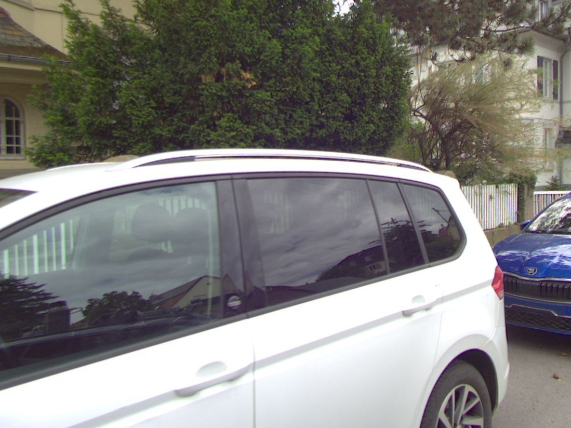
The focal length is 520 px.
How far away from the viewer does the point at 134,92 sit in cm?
584

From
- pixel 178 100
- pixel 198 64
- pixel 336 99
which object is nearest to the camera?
pixel 198 64

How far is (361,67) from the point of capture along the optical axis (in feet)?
21.5

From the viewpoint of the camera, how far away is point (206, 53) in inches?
216

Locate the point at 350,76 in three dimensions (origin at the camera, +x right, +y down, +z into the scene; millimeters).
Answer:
(840, -1706, 6523)

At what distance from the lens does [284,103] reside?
20.3 feet

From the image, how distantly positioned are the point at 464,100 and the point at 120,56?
624 centimetres

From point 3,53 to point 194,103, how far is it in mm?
4251

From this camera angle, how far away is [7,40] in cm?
890

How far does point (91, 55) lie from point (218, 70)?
146cm

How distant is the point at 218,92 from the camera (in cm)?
566

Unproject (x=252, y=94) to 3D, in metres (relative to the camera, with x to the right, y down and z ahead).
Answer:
(-0.37, -1.29, 5.71)

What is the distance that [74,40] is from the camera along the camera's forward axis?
6164 mm

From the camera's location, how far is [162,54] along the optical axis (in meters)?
5.84

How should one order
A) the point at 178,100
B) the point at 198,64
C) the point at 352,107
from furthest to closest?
the point at 352,107 → the point at 178,100 → the point at 198,64

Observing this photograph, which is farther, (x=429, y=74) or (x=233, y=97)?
(x=429, y=74)

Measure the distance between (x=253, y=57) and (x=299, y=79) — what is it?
0.58 metres

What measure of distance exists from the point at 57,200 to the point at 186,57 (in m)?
4.41

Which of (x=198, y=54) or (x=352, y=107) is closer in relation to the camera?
(x=198, y=54)

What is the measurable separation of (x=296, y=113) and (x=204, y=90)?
1215mm

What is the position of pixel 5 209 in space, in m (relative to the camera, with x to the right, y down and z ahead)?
(-0.73, -0.01, 1.39)

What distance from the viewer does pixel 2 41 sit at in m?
8.84

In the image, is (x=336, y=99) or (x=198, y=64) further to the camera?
(x=336, y=99)
